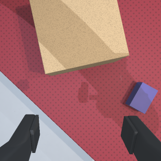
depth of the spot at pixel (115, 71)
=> The camera is separated from the spot at pixel (115, 71) by 34.3 centimeters.
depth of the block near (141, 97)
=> The camera is separated from the block near (141, 97) by 32.0 centimeters.
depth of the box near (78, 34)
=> The camera is separated from the box near (78, 34) by 25.0 centimeters.
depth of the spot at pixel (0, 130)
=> The camera is separated from the spot at pixel (0, 130) by 97.9 centimeters.
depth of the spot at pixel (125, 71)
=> The camera is separated from the spot at pixel (125, 71) by 34.4 centimeters.
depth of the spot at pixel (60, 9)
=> The camera is separated from the spot at pixel (60, 9) by 24.8 centimeters.
